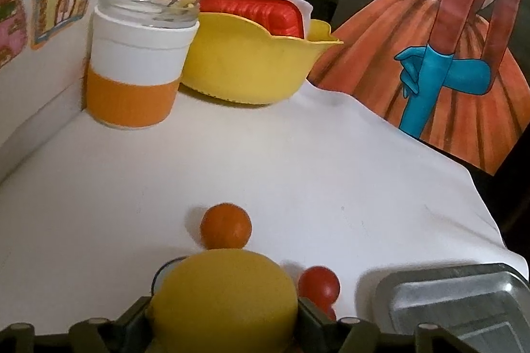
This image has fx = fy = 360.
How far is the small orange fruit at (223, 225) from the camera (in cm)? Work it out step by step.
Physical span ≈ 3.0 cm
Edge pixels: (199, 226), (251, 225)
Apparent span = sqrt((251 - 199)^2 + (226 - 225)^2) = 52 px
Distance from the camera = focal length * physical span / apparent span = 360 * 3.0 / 52 = 20.8 cm
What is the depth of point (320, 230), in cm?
25.6
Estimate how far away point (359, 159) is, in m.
0.363
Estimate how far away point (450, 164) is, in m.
0.456
